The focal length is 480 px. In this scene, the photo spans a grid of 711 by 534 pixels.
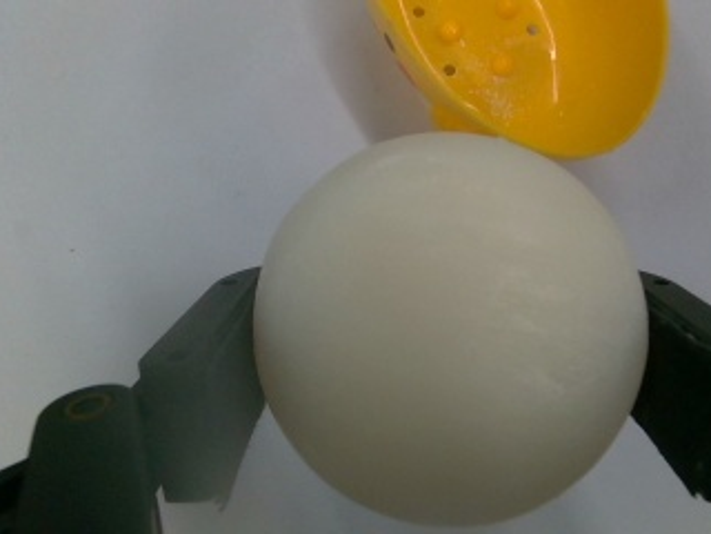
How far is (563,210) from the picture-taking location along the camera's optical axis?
0.071 metres

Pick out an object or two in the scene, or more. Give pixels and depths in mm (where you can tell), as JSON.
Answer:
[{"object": "ball", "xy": [449, 328], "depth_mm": 67}, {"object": "bowl", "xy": [532, 58]}]

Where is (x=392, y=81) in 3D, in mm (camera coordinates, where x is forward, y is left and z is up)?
(184, -14, 71)

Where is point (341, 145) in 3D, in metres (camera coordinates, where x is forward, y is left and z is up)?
(0.182, 0.005, 0.045)

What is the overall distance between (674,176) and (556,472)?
146 mm

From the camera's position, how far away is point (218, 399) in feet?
0.235

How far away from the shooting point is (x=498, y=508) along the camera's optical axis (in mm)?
70

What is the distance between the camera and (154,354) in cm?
7.1

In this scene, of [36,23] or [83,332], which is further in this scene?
[36,23]

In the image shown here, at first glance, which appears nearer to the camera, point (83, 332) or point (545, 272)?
point (545, 272)

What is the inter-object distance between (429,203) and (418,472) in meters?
0.039

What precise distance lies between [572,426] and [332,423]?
0.035m

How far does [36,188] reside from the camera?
191 millimetres

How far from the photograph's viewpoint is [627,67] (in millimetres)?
123

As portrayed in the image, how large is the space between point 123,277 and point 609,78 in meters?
0.172

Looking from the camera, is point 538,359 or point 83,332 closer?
point 538,359

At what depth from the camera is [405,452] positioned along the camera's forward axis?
6.9cm

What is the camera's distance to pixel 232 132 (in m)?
0.187
